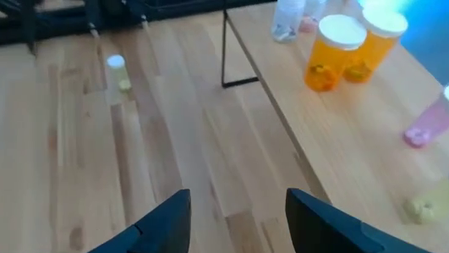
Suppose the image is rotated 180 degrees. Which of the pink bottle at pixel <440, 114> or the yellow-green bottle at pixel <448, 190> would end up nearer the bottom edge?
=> the pink bottle
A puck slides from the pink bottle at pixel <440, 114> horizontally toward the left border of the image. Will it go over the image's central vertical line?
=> yes
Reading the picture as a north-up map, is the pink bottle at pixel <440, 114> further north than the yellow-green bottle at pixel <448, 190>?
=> yes
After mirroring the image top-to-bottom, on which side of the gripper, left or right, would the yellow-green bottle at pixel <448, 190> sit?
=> right
